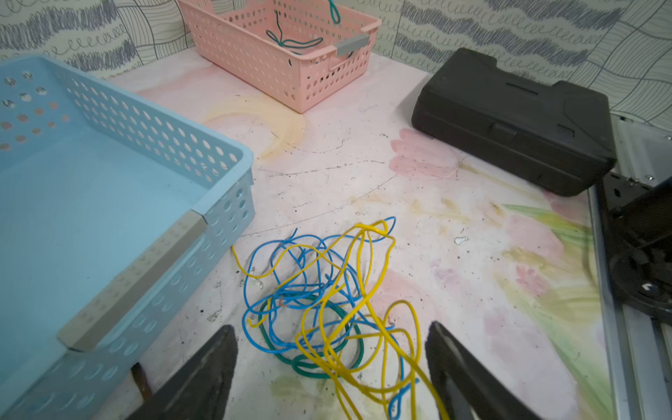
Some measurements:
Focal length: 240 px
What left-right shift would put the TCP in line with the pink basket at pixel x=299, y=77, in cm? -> 4.3 cm to the left, approximately.
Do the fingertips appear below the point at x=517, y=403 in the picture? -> No.
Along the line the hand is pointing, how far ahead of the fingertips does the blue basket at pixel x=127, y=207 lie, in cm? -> Roughly 15.3 cm.
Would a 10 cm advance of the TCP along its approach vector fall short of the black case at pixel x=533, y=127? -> Yes
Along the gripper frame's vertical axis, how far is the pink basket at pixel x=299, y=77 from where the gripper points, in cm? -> The up/down move of the end effector in its own frame that lines it up with the pink basket at pixel x=299, y=77 is 8.7 cm up.
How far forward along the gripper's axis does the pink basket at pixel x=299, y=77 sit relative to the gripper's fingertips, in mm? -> Approx. 296 mm.
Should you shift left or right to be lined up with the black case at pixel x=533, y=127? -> I'd say right.
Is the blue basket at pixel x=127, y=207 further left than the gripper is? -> Yes
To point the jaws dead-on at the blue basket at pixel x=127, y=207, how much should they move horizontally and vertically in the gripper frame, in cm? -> It's 21.0 cm to the left and 2.4 cm down in the gripper's frame.
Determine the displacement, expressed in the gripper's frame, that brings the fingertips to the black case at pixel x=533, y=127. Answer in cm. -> In the gripper's frame, the offset from the fingertips to the black case at pixel x=533, y=127 is 24.3 cm to the right, 3.7 cm up and 23.0 cm forward.
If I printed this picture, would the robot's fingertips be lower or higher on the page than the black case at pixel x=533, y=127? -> In the picture, the robot's fingertips appear lower than the black case at pixel x=533, y=127.
